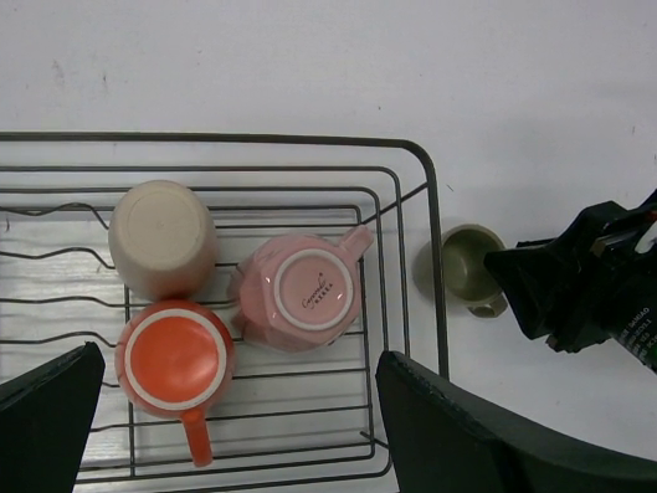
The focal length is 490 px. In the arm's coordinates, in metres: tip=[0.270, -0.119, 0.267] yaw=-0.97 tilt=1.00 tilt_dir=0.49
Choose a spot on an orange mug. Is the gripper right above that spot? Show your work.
Orange mug: at (175, 350)
Going straight down, the gripper lands at: (208, 356)
Error right in the image ≈ -0.018 m
Error up in the image ≈ 0.002 m
Image right, in the arm's axes = (cos(yaw), sin(yaw)) = (cos(-0.97), sin(-0.97)) = (0.565, -0.825)
Image up, in the arm's axes = (-sin(yaw), cos(yaw)) = (0.825, 0.565)
Move = error right × image right + error up × image up = -0.018 × (0.565, -0.825) + 0.002 × (0.825, 0.565) = (-0.009, 0.016) m
Goal = tip + move = (0.270, -0.119) + (-0.009, 0.016) = (0.261, -0.103) m
Distance to move = √((-0.009)² + 0.016²) = 0.018 m
Lined up (within 0.02 m)? 0.018 < 0.02, so yes
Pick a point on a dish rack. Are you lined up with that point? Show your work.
Dish rack: at (297, 434)
Going straight down, the gripper lands at: (208, 356)
Error right in the image ≈ 0.086 m
Error up in the image ≈ -0.065 m
Image right, in the arm's axes = (cos(yaw), sin(yaw)) = (cos(-0.97), sin(-0.97)) = (0.565, -0.825)
Image up, in the arm's axes = (-sin(yaw), cos(yaw)) = (0.825, 0.565)
Move = error right × image right + error up × image up = 0.086 × (0.565, -0.825) + (-0.065) × (0.825, 0.565) = (-0.005, -0.108) m
Goal = tip + move = (0.270, -0.119) + (-0.005, -0.108) = (0.265, -0.227) m
Distance to move = √((-0.005)² + (-0.108)²) = 0.108 m
Lined up (within 0.02 m)? 0.108 ≥ 0.02, so no
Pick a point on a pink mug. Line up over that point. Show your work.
Pink mug: at (297, 288)
Going straight down, the gripper lands at: (208, 356)
Error right in the image ≈ 0.050 m
Error up in the image ≈ 0.040 m
Image right, in the arm's axes = (cos(yaw), sin(yaw)) = (cos(-0.97), sin(-0.97)) = (0.565, -0.825)
Image up, in the arm's axes = (-sin(yaw), cos(yaw)) = (0.825, 0.565)
Move = error right × image right + error up × image up = 0.050 × (0.565, -0.825) + 0.040 × (0.825, 0.565) = (0.061, -0.019) m
Goal = tip + move = (0.270, -0.119) + (0.061, -0.019) = (0.331, -0.138) m
Distance to move = √(0.061² + (-0.019)²) = 0.064 m
Already lined up (within 0.02 m)? 0.064 ≥ 0.02, so no
